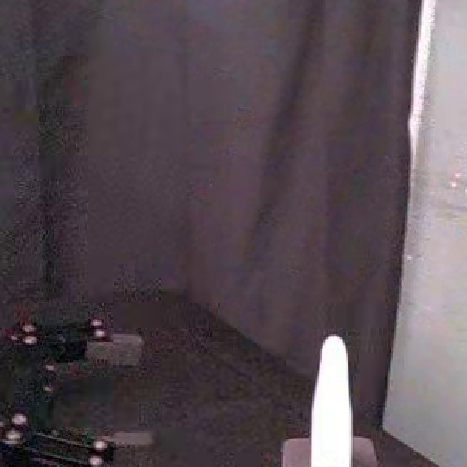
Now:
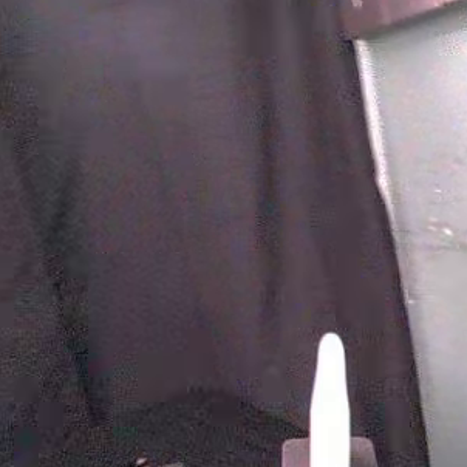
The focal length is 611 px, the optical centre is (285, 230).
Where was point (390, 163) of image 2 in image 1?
[427, 106]
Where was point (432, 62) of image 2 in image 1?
out of view
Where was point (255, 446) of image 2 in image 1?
[217, 358]
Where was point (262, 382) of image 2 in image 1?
[234, 302]
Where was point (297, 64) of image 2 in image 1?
out of view
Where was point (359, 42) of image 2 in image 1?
out of view
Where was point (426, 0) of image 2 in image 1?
out of view
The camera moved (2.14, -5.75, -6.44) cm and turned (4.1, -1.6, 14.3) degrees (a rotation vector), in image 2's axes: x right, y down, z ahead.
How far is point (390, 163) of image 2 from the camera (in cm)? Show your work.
Same point in image 1: (427, 106)
Lens distortion: small
Corrected for the turn = (427, 106) rotated by (-4.1, 1.6, -14.3) degrees = (413, 117)
Disparity in y = 117 − 163 = -46 px
Pixels from centre = 117 − 230 = -113 px
Depth = (focal length × move down − pixels from centre × move ahead) / disparity = (611 × (-5.75) − (-113) × (-6.44)) / (-46) = (-3513.25 − 727.72) / (-46) = -4240.97 / (-46) = 92.2 cm
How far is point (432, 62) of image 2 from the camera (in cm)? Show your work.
Same point in image 1: out of view, so can't triangulate
Depth ≈ 82.7 cm
